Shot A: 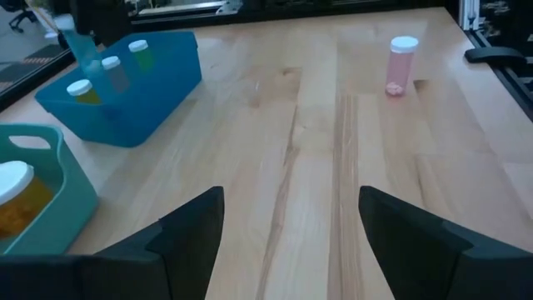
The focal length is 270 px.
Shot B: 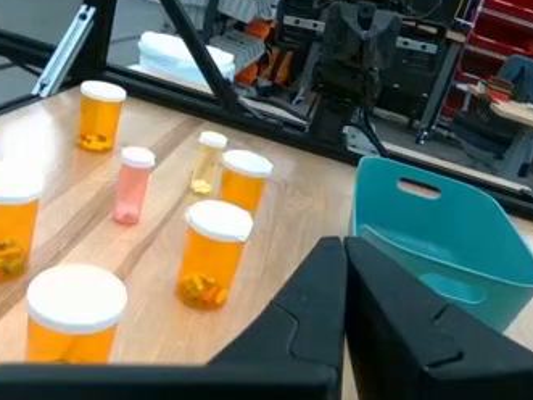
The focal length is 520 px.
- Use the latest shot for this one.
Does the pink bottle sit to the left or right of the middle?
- left
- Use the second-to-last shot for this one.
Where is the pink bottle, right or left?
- right
